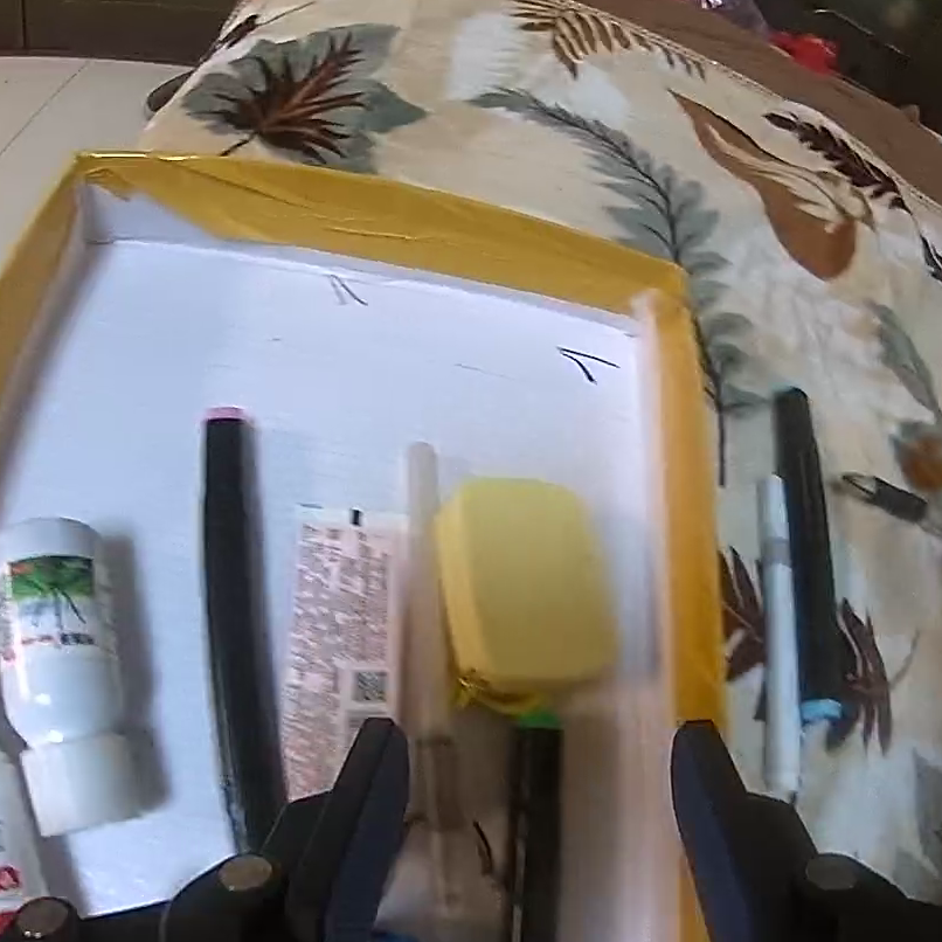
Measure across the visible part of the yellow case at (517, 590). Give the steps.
Real span ~ 4.9 cm
Endpoints: (444, 605), (604, 574)
Apparent span = sqrt((604 - 444)**2 + (605 - 574)**2) = 163 px
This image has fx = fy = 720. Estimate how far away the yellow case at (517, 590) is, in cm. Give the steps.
Depth = focal length * real span / apparent span = 720 * 4.9 / 163 = 21.6 cm
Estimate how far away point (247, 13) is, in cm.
35.5
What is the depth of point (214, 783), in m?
0.172
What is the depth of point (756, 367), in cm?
30.8
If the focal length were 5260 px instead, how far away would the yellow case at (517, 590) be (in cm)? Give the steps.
Depth = focal length * real span / apparent span = 5260 * 4.9 / 163 = 158.1 cm
